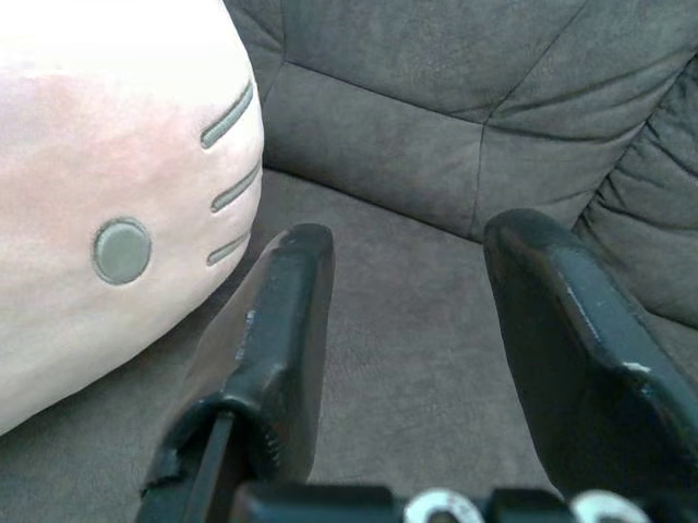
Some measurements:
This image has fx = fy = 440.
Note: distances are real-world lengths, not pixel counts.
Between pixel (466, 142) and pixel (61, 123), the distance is 36.7 cm.
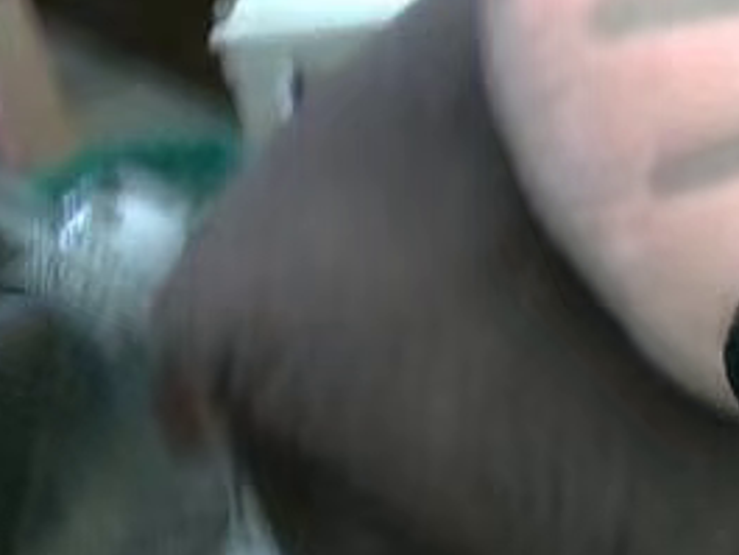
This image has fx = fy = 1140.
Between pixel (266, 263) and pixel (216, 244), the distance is 2.6 cm.
